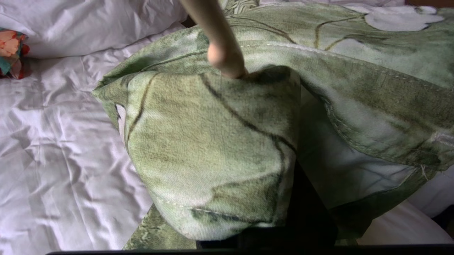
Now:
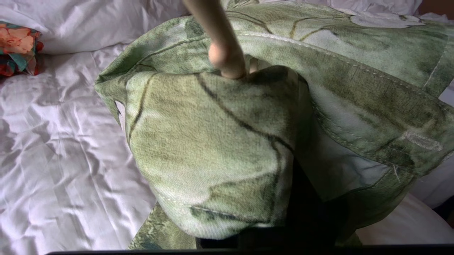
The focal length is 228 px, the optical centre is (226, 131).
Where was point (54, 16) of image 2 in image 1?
[42, 19]
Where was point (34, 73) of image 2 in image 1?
[19, 76]
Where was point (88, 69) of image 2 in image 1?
[76, 73]
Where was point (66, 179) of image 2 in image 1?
[43, 188]
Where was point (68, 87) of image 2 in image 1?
[54, 91]
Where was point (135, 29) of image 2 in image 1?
[126, 34]
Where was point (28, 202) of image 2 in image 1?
[0, 213]
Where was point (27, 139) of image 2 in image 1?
[5, 144]
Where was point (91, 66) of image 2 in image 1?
[79, 71]
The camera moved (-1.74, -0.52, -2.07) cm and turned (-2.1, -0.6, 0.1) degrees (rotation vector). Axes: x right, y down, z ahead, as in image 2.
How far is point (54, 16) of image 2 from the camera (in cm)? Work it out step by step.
Match in image 1: (42, 19)
Lens distortion: small
Without the rotation = (42, 19) rotated by (2.1, 0.6, -0.1) degrees = (42, 10)
Shift in x = 42 - 54 = -12 px
Pixels from centre = 42 - 226 = -184 px
Depth = (focal length · move right - pixels from centre · move ahead) / shift = (228 · (-1.74) - (-184) · (-2.07)) / (-12) = (-396.72 - 380.88) / (-12) = -777.6 / (-12) = 64.8 cm
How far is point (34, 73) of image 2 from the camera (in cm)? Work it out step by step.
Match in image 1: (19, 76)
Lens distortion: small
Without the rotation = (19, 76) rotated by (2.1, 0.6, -0.1) degrees = (21, 68)
Shift in x = 21 - 34 = -13 px
Pixels from centre = 21 - 226 = -205 px
Depth = (focal length · move right - pixels from centre · move ahead) / shift = (228 · (-1.74) - (-205) · (-2.07)) / (-13) = (-396.72 - 424.35) / (-13) = -821.07 / (-13) = 63.2 cm
